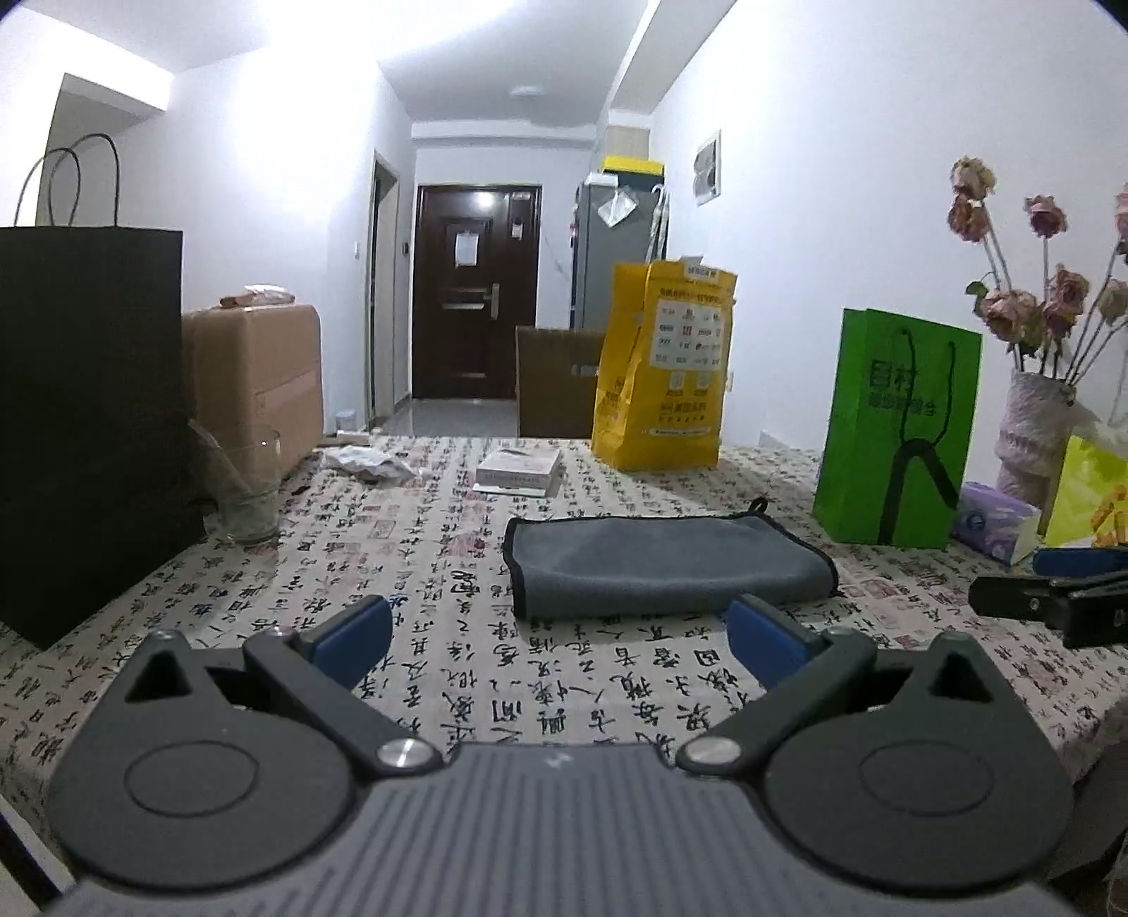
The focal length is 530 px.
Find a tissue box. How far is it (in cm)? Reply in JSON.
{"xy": [992, 523], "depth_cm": 49.1}
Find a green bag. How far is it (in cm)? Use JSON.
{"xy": [902, 412], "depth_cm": 49.9}
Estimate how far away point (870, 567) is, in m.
0.486
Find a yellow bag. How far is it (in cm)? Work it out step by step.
Location: (663, 364)
Edges: (652, 469), (674, 261)
Span in the image = √((674 - 652)² + (469 - 261)²) = 209 px
Real span ≈ 30.1 cm
Depth = focal length × real span / span in the image = 530 × 30.1 / 209 = 76.3 cm
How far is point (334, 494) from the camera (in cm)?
61.4
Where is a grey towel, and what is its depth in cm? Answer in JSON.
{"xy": [612, 565], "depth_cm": 44.6}
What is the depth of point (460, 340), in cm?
477.6
